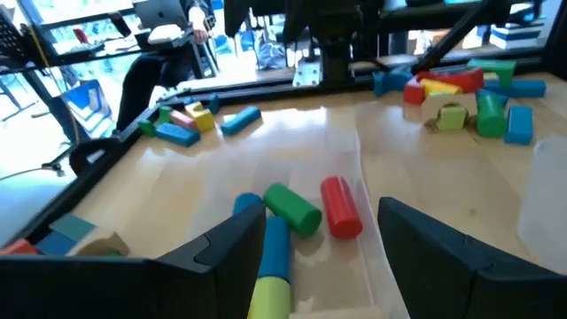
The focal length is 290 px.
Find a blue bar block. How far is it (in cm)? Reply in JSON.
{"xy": [170, 132], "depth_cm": 48.5}
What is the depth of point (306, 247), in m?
0.273
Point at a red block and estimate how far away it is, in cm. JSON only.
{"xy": [469, 79], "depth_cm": 42.1}
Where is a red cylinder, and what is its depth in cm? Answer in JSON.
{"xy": [343, 220], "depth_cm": 25.2}
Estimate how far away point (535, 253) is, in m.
0.228
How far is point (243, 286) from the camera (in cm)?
7.6
